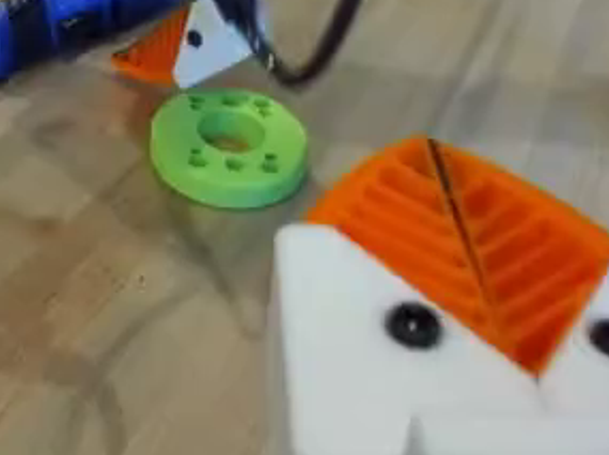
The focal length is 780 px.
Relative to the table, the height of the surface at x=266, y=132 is 2.0 cm.
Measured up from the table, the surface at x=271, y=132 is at 2.0 cm.
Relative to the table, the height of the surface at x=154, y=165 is 0.0 cm.
